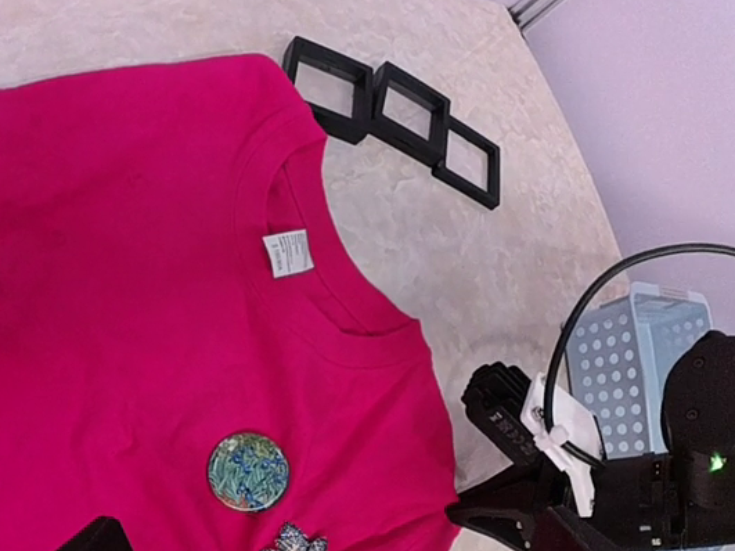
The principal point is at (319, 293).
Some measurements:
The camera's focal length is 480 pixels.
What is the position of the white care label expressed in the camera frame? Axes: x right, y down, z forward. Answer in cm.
(-1.9, -2.8, 27.9)
